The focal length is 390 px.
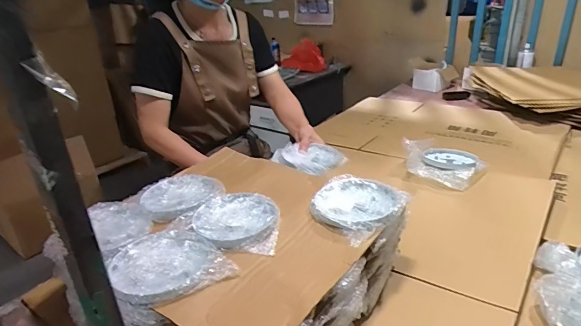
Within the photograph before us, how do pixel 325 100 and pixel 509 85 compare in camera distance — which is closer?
pixel 509 85

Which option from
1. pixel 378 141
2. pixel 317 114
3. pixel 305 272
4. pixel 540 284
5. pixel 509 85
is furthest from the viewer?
pixel 317 114

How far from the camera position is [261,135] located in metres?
2.212

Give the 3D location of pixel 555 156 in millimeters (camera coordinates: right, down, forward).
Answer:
(711, -18, 1045)

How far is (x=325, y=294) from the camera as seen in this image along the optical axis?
1.586 feet

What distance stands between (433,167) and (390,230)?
0.422 m

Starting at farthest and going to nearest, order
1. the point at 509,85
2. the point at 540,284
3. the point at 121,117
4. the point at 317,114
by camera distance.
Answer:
the point at 121,117 → the point at 317,114 → the point at 509,85 → the point at 540,284

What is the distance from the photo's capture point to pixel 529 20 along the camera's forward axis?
157.8 cm

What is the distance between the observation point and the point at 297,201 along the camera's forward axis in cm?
72.2

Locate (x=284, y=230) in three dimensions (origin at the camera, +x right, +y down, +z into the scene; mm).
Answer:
(-9, 108, 622)

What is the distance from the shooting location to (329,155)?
90.6cm

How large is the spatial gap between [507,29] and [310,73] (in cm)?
90.2

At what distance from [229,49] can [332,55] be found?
1.226m

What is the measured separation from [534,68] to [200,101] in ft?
4.642

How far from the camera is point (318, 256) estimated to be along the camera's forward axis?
0.552 metres

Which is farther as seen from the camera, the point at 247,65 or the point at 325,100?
the point at 325,100

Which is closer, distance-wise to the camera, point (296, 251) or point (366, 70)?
point (296, 251)

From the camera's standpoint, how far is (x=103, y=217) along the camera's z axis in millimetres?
661

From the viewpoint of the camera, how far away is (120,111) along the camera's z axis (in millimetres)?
2345

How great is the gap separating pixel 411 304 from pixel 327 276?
0.645ft

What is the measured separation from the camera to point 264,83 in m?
1.133

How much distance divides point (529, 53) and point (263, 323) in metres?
1.676

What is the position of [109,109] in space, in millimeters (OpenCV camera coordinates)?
(-1104, -325, 2373)
